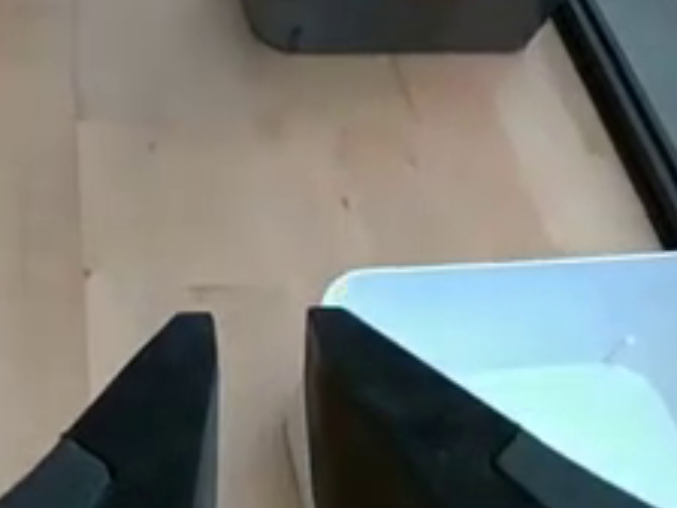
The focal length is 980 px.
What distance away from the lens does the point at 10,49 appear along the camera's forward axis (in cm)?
49.5

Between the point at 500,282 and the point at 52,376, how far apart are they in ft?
0.60

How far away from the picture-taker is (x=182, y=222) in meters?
0.46

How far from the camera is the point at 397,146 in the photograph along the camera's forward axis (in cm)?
53.3

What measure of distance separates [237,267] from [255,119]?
9.7 centimetres

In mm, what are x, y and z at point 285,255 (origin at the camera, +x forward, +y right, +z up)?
(470, -27, 0)

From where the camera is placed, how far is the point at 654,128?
574 millimetres

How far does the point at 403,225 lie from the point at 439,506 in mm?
434

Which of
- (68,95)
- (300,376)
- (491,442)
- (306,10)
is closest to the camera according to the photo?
(491,442)

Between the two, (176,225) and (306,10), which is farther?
(306,10)

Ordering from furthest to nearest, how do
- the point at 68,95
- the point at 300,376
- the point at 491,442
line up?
the point at 68,95
the point at 300,376
the point at 491,442

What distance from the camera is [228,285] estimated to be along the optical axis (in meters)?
0.45

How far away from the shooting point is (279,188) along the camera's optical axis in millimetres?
492

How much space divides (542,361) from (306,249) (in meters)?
0.12

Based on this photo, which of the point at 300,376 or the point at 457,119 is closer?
the point at 300,376

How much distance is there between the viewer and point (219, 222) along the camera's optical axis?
470 millimetres

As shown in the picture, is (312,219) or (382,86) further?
(382,86)

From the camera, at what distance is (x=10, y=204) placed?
0.44 meters

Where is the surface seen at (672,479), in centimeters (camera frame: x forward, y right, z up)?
(45.5, 13.8, -9.4)

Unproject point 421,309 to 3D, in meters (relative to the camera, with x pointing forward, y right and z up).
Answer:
(0.400, 0.030, -0.021)

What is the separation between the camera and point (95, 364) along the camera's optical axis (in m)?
0.41
